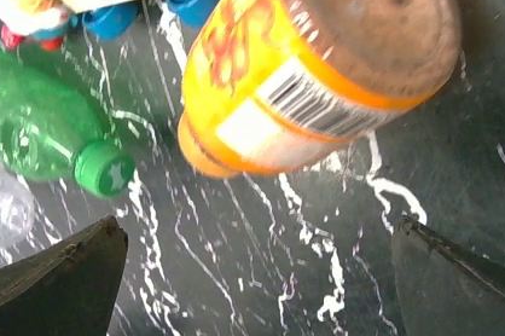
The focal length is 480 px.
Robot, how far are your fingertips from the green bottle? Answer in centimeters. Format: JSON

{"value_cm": 18.3}

